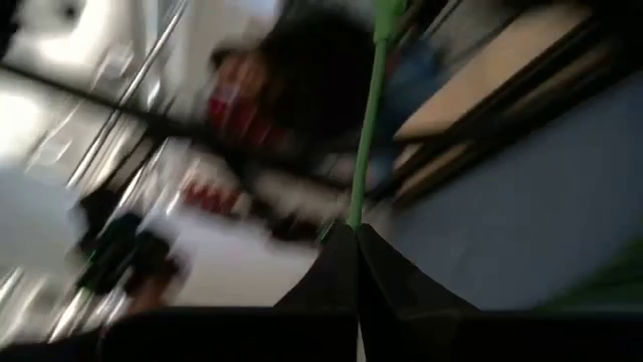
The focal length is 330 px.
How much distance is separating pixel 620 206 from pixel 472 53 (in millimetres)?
308

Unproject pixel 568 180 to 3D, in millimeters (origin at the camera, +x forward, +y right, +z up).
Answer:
(295, 222, 2)

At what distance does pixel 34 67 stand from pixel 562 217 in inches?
22.83

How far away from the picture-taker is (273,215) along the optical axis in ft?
2.287

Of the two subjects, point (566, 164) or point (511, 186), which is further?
point (511, 186)

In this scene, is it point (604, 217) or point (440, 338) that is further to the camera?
point (604, 217)

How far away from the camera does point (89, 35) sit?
139.34 inches

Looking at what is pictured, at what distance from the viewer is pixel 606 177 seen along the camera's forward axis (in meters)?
0.267

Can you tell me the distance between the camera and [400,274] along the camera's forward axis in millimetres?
72

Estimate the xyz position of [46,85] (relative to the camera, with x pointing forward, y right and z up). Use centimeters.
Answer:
(37.8, -32.3, 11.3)

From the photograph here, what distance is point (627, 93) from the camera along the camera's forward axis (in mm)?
272

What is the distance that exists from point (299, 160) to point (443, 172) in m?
0.197

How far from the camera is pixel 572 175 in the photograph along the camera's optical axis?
29.4 centimetres

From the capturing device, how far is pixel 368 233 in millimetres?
98

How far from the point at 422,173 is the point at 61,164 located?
4.103 metres

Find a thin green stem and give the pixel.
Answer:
(364, 150)

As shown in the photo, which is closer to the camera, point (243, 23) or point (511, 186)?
point (511, 186)

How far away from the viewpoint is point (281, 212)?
70.1 cm
